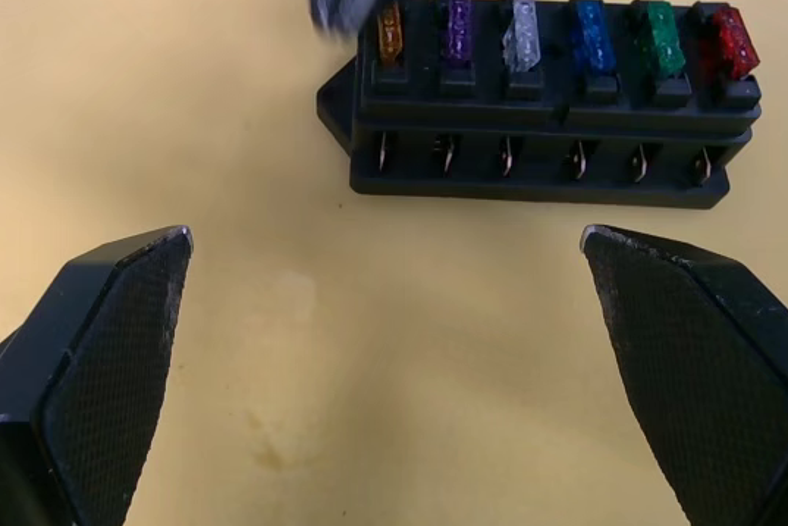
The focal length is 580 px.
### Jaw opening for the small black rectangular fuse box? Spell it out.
Two inches.

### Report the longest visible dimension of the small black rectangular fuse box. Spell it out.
Four inches.

